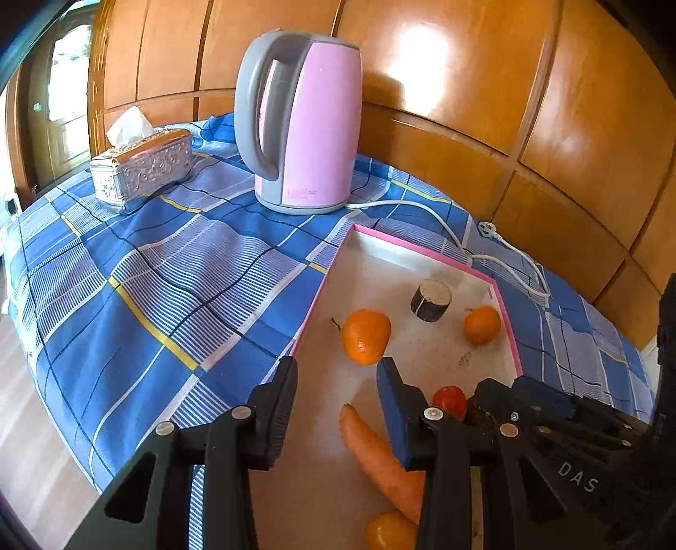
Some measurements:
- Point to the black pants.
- I can't spot any black pants.
- Find the carrot. Give the pixel, then the depth in inches.
- <380, 457>, 4.6 inches
- Let me know the depth of the point at <443, 120>.
- Approximately 13.8 inches.
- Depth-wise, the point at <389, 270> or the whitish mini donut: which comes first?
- This image doesn't seem to have a whitish mini donut in it.
